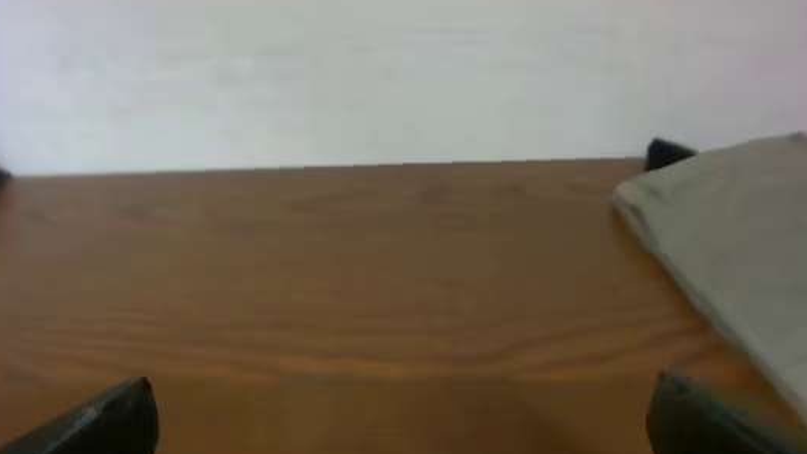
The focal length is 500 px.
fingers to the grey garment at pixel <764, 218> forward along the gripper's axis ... 294 millimetres
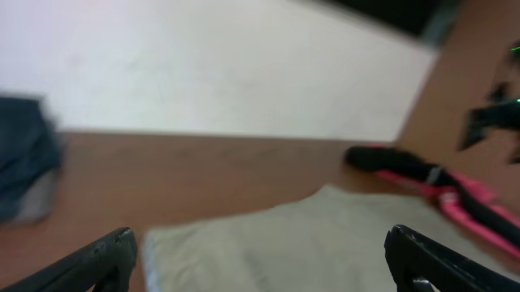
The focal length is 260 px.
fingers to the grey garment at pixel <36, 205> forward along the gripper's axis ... 178 millimetres
